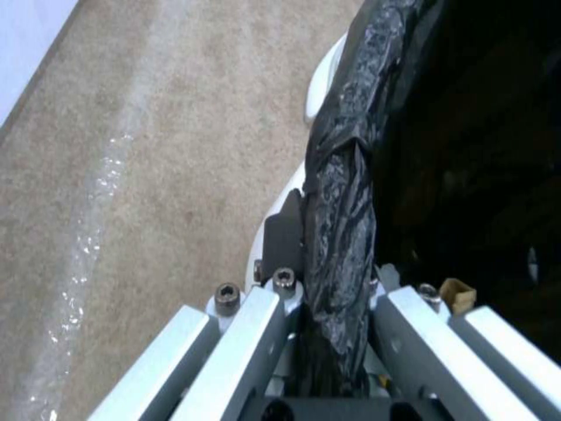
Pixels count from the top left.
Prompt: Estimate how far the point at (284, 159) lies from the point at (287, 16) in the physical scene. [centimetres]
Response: Roughly 40.7cm.

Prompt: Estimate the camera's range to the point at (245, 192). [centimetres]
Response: Roughly 49.8cm.

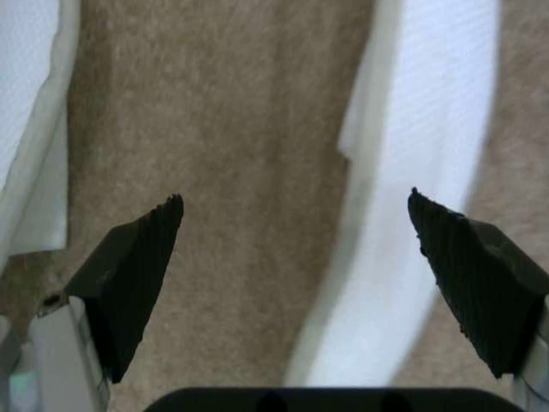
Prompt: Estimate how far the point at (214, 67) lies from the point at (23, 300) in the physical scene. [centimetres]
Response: Roughly 16.7cm.

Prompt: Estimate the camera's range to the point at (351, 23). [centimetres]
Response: Roughly 17.4cm.

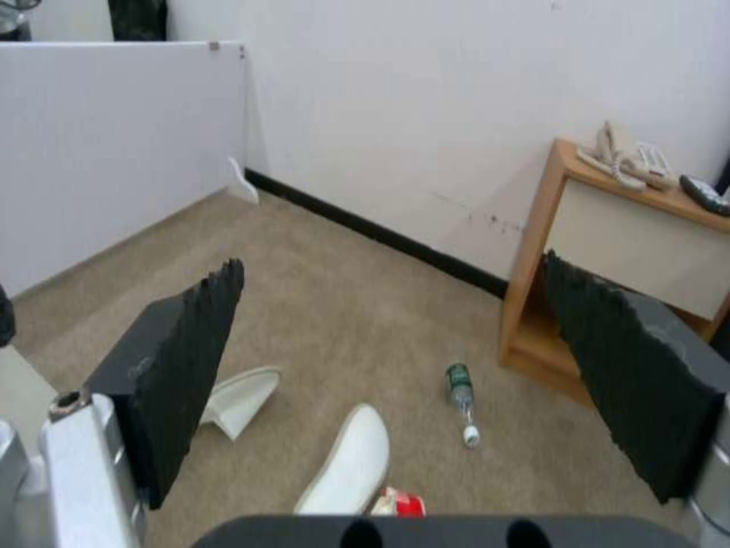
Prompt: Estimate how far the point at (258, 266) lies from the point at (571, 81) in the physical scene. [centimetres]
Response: Roughly 99.3cm.

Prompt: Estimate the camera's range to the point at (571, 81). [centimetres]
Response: Roughly 102.5cm.

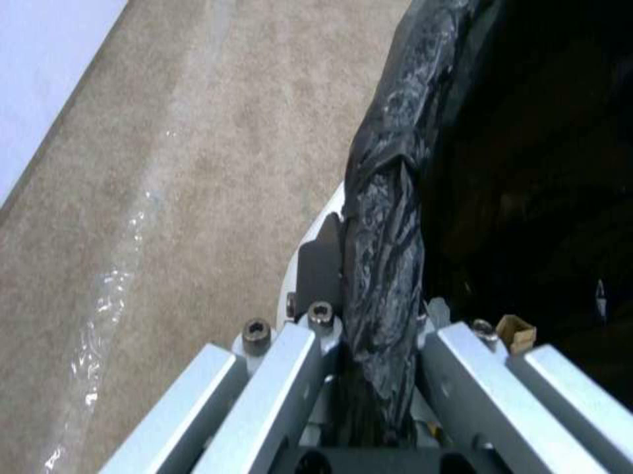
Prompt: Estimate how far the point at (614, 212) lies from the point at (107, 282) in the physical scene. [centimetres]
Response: Roughly 50.4cm.

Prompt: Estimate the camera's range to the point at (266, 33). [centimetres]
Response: Roughly 76.9cm.

